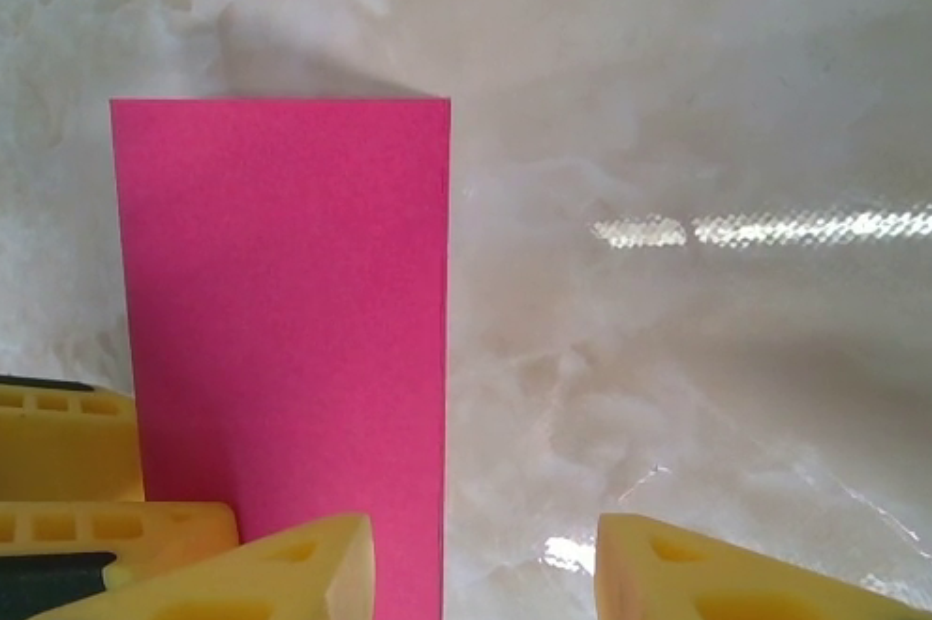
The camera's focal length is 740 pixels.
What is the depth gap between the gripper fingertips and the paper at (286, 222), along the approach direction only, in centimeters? 7.3 centimeters
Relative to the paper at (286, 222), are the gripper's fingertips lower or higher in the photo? lower
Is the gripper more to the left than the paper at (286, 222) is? no
